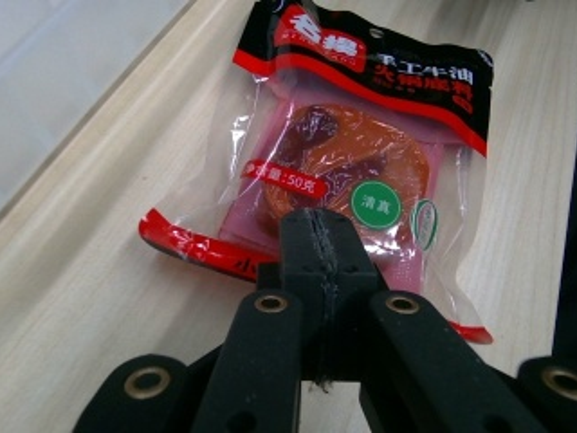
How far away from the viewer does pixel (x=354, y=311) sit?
Approximately 7.2 cm
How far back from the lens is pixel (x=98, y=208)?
Approximately 14.1 cm
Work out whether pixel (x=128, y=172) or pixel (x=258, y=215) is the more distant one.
Pixel (x=128, y=172)
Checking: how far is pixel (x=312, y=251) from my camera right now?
Approximately 8.0 cm
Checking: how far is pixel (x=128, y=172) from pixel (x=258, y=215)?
Approximately 5.8 cm
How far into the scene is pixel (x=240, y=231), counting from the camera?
Approximately 12.8 cm
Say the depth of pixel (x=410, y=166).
Approximately 14.0 cm
